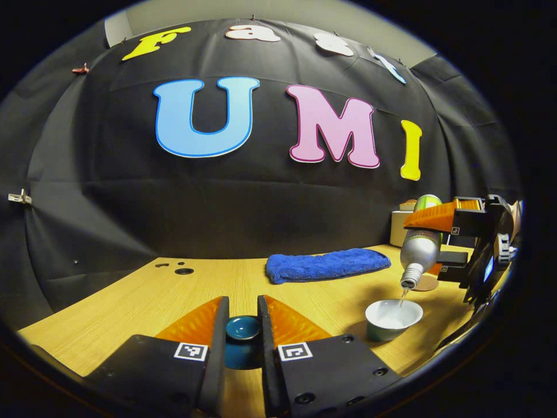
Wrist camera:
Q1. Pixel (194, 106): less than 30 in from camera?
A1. Yes

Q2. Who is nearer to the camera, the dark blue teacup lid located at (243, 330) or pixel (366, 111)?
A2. The dark blue teacup lid located at (243, 330)

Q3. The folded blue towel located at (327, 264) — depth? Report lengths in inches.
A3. 18.7 in

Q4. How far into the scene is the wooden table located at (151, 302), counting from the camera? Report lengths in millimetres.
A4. 238 mm

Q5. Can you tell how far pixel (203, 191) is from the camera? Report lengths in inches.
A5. 19.8 in

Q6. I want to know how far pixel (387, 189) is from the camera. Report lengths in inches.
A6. 26.7 in

